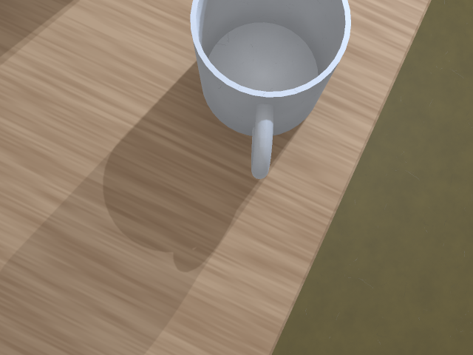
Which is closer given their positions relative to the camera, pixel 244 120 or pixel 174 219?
pixel 244 120

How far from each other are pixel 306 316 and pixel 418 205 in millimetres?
387

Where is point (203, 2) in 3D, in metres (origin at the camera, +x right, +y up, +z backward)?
(-0.018, 0.098, -0.290)

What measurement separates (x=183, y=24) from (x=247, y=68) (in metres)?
0.06

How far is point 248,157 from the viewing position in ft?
1.18

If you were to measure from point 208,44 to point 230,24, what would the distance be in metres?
0.03

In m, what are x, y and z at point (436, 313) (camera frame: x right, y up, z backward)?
(0.479, -0.325, -1.241)

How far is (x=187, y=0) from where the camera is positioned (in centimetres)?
37.6

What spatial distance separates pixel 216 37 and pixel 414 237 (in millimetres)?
1044

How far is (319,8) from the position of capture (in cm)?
31.3

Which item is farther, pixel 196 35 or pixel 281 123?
pixel 281 123

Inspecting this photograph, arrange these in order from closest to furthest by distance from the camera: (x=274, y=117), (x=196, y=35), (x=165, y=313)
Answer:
(x=196, y=35) → (x=274, y=117) → (x=165, y=313)

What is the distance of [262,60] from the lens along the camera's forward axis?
36.6 cm

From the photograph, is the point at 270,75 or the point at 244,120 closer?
the point at 244,120

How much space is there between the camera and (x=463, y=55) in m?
1.33

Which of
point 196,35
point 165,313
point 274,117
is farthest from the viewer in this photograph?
point 165,313

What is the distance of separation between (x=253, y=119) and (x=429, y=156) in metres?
1.09

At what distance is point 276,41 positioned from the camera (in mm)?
368

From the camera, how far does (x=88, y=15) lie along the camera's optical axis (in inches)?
14.73

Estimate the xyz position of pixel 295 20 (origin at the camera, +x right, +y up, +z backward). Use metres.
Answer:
(0.040, 0.107, -0.352)

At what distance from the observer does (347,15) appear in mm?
276

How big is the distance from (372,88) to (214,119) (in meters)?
0.11

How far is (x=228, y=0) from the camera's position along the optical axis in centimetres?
32.3
